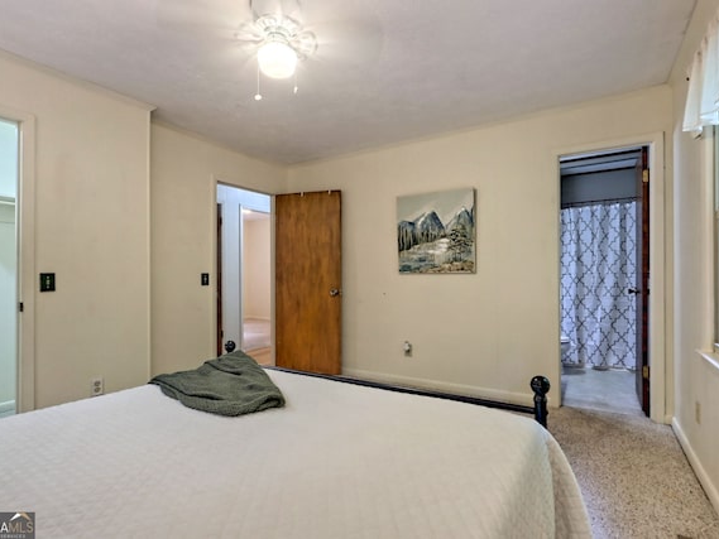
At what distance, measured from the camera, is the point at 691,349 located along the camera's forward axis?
2.13 m

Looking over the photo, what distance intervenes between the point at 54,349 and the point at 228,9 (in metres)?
2.24

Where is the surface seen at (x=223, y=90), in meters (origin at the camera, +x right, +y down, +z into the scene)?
(-0.95, -1.25, 2.59)

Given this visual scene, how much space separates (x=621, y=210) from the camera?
14.6ft

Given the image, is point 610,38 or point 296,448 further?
point 610,38

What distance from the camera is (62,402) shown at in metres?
2.36

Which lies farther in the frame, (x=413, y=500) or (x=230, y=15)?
(x=230, y=15)

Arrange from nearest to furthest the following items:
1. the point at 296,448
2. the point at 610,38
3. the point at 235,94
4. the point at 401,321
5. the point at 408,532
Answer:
the point at 408,532 < the point at 296,448 < the point at 610,38 < the point at 235,94 < the point at 401,321

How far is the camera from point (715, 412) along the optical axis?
5.66 feet

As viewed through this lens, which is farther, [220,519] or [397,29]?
[397,29]

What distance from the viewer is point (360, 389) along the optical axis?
1661 millimetres

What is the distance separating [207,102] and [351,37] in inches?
52.2

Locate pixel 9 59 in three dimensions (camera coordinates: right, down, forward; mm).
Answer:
(-2040, -1222, 2170)

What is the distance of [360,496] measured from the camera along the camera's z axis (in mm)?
844

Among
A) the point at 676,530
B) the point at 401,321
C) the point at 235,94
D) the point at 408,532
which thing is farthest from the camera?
the point at 401,321

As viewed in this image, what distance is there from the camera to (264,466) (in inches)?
38.4

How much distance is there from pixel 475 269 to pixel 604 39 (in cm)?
181

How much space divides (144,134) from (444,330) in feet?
9.72

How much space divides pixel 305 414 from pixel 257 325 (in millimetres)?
7014

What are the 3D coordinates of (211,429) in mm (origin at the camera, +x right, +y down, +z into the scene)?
(-489, 531, 1232)

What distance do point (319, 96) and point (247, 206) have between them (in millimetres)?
3149

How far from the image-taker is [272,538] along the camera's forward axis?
2.35 ft

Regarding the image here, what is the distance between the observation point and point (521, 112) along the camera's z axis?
3010 millimetres
